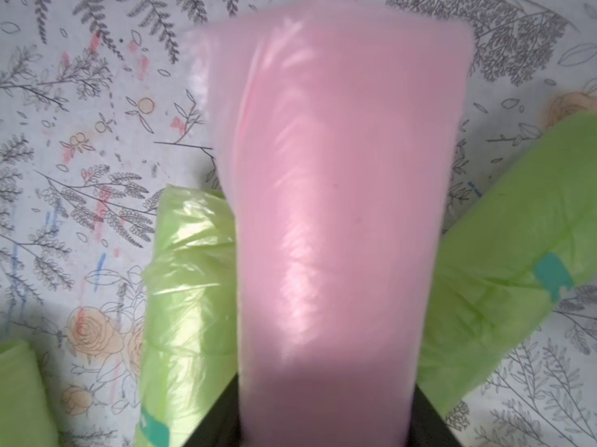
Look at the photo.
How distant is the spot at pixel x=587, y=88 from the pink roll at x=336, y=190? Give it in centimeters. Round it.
roughly 17 centimeters

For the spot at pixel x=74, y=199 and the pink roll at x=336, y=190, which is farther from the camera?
the spot at pixel x=74, y=199

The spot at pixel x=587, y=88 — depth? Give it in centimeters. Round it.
roughly 13 centimeters

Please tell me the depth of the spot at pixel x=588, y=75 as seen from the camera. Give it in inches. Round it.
roughly 5 inches

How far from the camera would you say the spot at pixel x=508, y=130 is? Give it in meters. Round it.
roughly 0.13 meters

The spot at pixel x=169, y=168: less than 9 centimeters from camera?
nope

